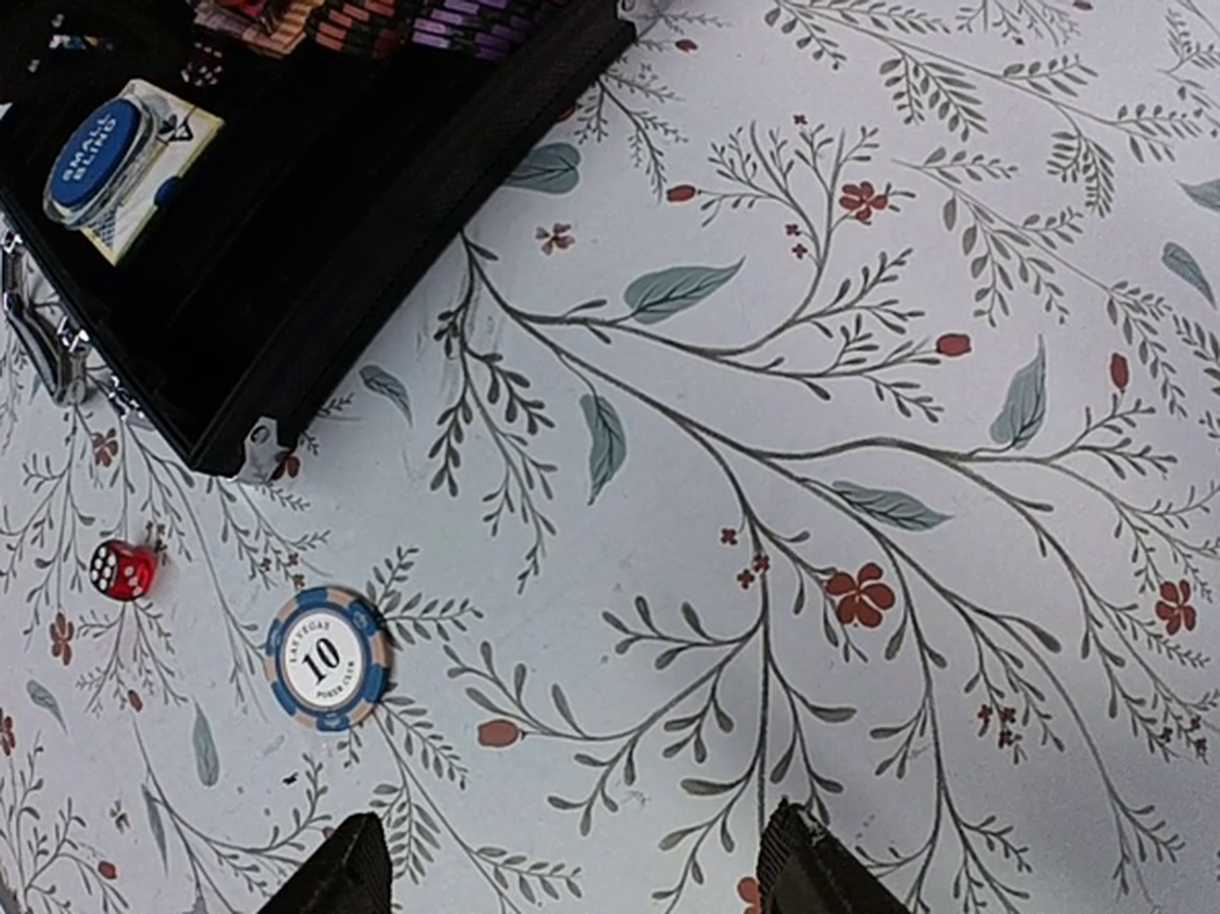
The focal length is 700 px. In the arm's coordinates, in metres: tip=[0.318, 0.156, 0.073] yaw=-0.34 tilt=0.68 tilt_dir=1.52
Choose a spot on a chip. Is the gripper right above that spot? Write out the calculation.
Chip: pixel (327, 658)
Spot straight below the gripper: (639, 764)
Error right in the image ~ -0.082 m
Error up in the image ~ 0.026 m
Image right, in the arm's axes = (cos(yaw), sin(yaw)) = (cos(-0.34), sin(-0.34)) = (0.943, -0.333)
Image up, in the arm's axes = (-sin(yaw), cos(yaw)) = (0.333, 0.943)
Move = error right * image right + error up * image up = -0.082 * (0.943, -0.333) + 0.026 * (0.333, 0.943) = (-0.069, 0.052) m
New position = tip + move = (0.318, 0.156) + (-0.069, 0.052) = (0.249, 0.208) m
Distance to move = sqrt((-0.069)**2 + 0.052**2) = 0.086 m
Lined up (within 0.02 m)? 0.086 >= 0.02, so no
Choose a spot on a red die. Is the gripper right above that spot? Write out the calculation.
Red die: pixel (122, 569)
Spot straight below the gripper: (639, 764)
Error right in the image ~ -0.159 m
Error up in the image ~ 0.050 m
Image right, in the arm's axes = (cos(yaw), sin(yaw)) = (cos(-0.34), sin(-0.34)) = (0.943, -0.333)
Image up, in the arm's axes = (-sin(yaw), cos(yaw)) = (0.333, 0.943)
Move = error right * image right + error up * image up = -0.159 * (0.943, -0.333) + 0.050 * (0.333, 0.943) = (-0.133, 0.100) m
New position = tip + move = (0.318, 0.156) + (-0.133, 0.100) = (0.185, 0.256) m
Distance to move = sqrt((-0.133)**2 + 0.100**2) = 0.166 m
Lined up (within 0.02 m)? 0.166 >= 0.02, so no
